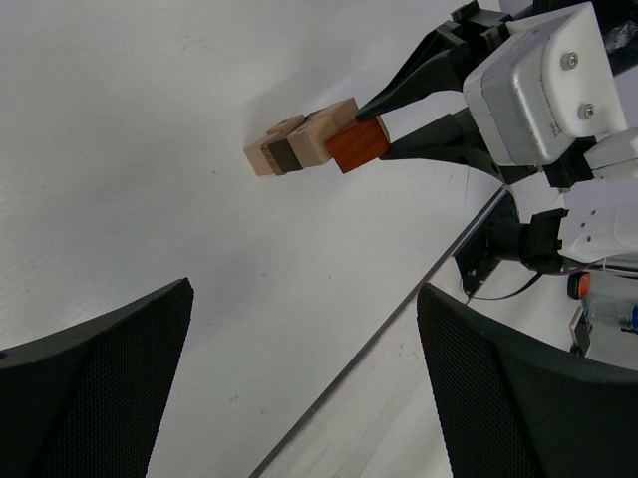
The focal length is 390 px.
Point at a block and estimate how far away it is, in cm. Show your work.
Position in the image: (362, 141)
Edge pixels: (332, 155), (384, 129)
Size in pixels = √((384 − 332)² + (155 − 129)²) = 58 px
True size ≈ 4.3 cm
Depth = focal length × true size / size in pixels = 390 × 4.3 / 58 = 28.9 cm
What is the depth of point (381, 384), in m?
0.519
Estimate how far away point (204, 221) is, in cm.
35.8
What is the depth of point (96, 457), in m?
0.088
